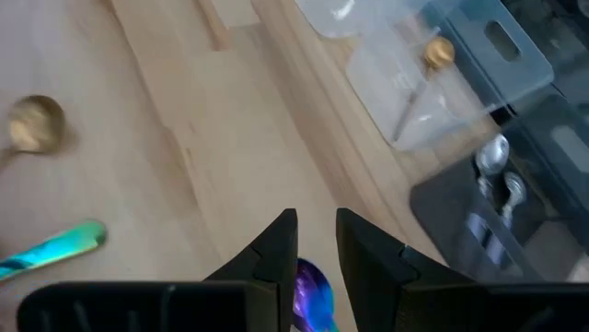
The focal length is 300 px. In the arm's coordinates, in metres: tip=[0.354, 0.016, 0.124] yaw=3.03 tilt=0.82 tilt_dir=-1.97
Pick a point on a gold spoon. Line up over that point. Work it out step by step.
Gold spoon: pixel (35, 116)
Where the gripper would land: (254, 261)
Offset right in the picture ≈ -0.161 m
Offset up in the picture ≈ 0.086 m
Picture right, in the arm's axes = (cos(yaw), sin(yaw)) = (cos(3.03), sin(3.03)) = (-0.994, 0.111)
Picture up, in the arm's axes = (-sin(yaw), cos(yaw)) = (-0.111, -0.994)
Move = offset right × picture right + offset up × picture up = -0.161 × (-0.994, 0.111) + 0.086 × (-0.111, -0.994) = (0.150, -0.103) m
New position = tip + move = (0.354, 0.016) + (0.150, -0.103) = (0.504, -0.087) m
Length of the move = √(0.150² + (-0.103)²) = 0.182 m
Lined up to begin with (within 0.02 m)? 0.182 ≥ 0.02, so no
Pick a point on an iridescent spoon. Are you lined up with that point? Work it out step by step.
Iridescent spoon: pixel (83, 238)
Where the gripper would land: (254, 261)
Offset right in the picture ≈ -0.115 m
Offset up in the picture ≈ 0.008 m
Picture right, in the arm's axes = (cos(yaw), sin(yaw)) = (cos(3.03), sin(3.03)) = (-0.994, 0.111)
Picture up, in the arm's axes = (-sin(yaw), cos(yaw)) = (-0.111, -0.994)
Move = offset right × picture right + offset up × picture up = -0.115 × (-0.994, 0.111) + 0.008 × (-0.111, -0.994) = (0.113, -0.021) m
New position = tip + move = (0.354, 0.016) + (0.113, -0.021) = (0.467, -0.005) m
Length of the move = √(0.113² + (-0.021)²) = 0.115 m
Lined up (within 0.02 m)? 0.115 ≥ 0.02, so no
